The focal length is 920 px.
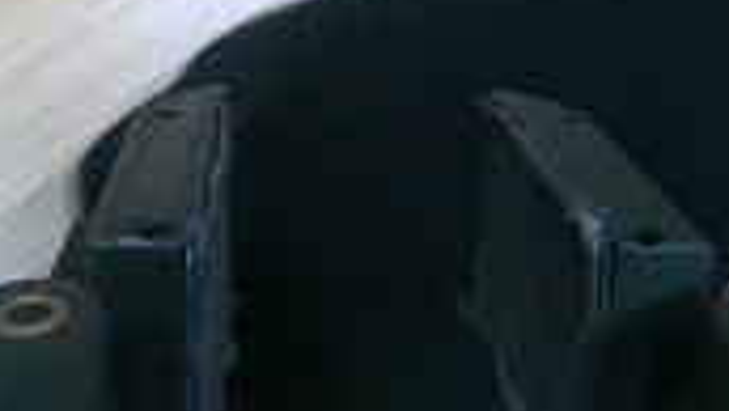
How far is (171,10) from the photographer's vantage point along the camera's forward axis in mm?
167

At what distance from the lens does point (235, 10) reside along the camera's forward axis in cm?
17.1

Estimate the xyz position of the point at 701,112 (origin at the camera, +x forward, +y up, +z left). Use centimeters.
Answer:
(18.1, 1.8, -6.3)

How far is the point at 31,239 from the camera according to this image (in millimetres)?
146

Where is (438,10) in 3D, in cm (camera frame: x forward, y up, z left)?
(17.7, 3.8, -1.4)

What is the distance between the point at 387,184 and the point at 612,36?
5.7 cm

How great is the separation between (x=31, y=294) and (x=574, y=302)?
0.046m

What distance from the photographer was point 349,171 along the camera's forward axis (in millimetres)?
160

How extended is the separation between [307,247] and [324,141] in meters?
0.021

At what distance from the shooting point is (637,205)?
0.084 meters

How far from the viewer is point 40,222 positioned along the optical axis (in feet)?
0.483

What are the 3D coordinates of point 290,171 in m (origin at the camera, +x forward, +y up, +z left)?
(0.156, 0.006, 0.013)

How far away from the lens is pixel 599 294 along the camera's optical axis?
7.9cm

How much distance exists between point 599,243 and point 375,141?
3.43 inches

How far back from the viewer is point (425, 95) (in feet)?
0.555

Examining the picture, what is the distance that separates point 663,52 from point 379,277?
0.252 ft

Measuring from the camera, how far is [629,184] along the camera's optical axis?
0.088m

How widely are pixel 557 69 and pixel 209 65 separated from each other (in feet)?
0.217
